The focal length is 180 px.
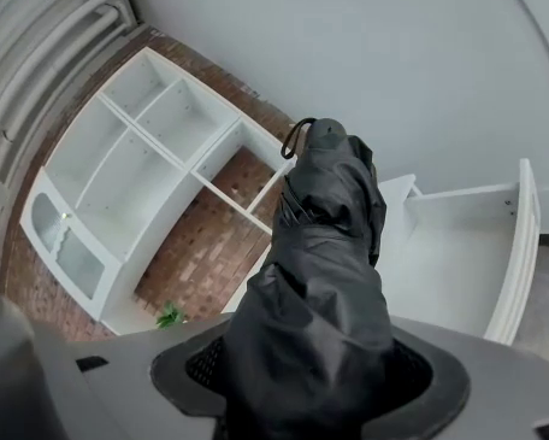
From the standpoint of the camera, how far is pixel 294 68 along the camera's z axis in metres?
0.677

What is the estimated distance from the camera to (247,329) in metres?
0.077

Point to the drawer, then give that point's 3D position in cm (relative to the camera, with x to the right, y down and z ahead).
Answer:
(462, 260), at (36.2, 8.0, 23.7)

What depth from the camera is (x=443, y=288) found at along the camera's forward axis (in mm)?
246

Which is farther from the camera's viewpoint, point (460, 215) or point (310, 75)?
point (310, 75)

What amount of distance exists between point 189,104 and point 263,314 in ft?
3.505

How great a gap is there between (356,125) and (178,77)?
82.6 centimetres

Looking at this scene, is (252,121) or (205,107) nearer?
(252,121)

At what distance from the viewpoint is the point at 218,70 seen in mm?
978

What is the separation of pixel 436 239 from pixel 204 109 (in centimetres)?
103.7

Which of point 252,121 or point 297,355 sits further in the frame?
point 252,121

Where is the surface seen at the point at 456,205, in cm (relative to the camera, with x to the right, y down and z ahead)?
(39.1, -3.5, 27.8)

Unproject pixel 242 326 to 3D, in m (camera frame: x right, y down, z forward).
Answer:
(-0.016, 0.050, 0.080)

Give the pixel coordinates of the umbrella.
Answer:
(324,260)

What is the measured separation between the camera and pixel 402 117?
0.534m

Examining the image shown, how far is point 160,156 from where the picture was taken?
857 millimetres

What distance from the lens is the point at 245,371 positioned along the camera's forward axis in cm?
6.6

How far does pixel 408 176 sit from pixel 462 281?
0.279 m

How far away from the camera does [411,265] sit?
1.155 feet
